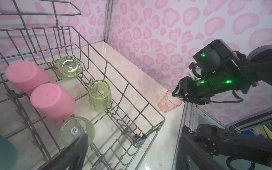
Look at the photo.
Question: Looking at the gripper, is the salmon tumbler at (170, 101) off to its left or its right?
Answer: For the salmon tumbler at (170, 101), it's right.

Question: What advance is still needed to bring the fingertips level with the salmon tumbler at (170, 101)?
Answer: 296 millimetres forward.

